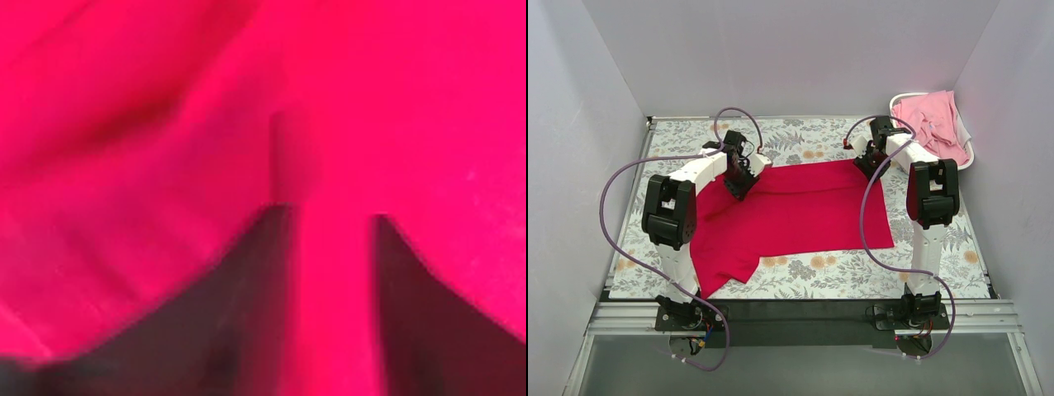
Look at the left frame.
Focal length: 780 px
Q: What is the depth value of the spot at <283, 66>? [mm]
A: It's roughly 154mm from the lens.
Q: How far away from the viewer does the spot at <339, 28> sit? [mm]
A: Close to 148mm.
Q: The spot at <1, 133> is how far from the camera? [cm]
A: It's roughly 16.4cm from the lens.
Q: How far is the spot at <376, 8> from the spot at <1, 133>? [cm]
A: About 8.1cm apart.
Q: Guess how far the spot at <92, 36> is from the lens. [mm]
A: Approximately 151mm.
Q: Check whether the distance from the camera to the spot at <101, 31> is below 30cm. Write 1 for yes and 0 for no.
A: 1
